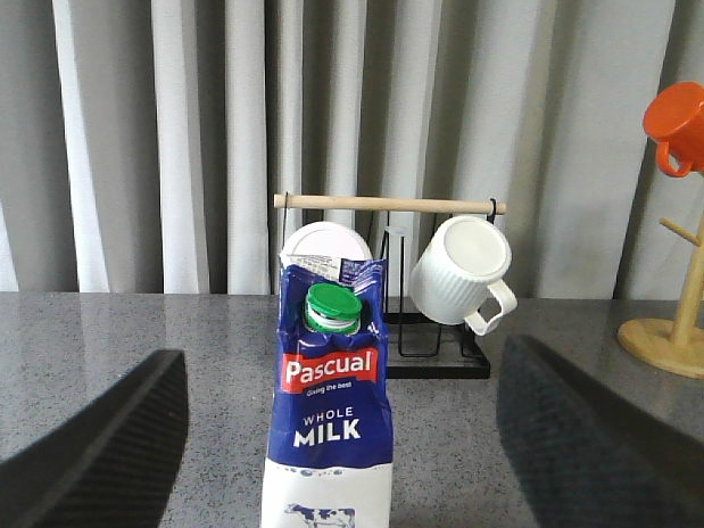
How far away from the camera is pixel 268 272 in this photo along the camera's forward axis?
764 millimetres

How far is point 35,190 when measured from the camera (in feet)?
2.339

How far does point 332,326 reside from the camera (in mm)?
292

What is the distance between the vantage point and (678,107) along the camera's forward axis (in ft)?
1.862

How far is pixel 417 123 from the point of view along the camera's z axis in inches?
27.49

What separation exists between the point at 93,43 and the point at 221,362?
1.278ft

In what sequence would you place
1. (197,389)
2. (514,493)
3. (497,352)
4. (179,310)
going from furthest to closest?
(179,310)
(497,352)
(197,389)
(514,493)

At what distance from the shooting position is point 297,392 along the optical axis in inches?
11.24

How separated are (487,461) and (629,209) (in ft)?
1.496

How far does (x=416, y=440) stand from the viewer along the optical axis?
0.500m

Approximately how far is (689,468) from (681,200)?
843 mm

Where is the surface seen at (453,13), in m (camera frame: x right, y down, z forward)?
(0.126, -0.313, 0.691)

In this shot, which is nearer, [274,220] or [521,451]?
[521,451]

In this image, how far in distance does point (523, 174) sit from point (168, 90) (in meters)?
0.485

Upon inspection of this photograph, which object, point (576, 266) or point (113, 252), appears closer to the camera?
point (113, 252)

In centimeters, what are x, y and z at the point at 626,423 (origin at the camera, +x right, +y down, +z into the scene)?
(3.9, 2.3, 8.2)

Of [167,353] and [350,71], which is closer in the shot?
[167,353]

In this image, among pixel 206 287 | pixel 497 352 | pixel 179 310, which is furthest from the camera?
pixel 206 287

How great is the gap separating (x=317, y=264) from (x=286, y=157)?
0.397 meters

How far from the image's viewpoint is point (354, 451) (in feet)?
0.996

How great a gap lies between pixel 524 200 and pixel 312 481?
0.607 m

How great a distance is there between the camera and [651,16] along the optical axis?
66.4cm

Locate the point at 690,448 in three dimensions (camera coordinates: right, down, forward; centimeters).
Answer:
(4.5, 2.4, 7.5)
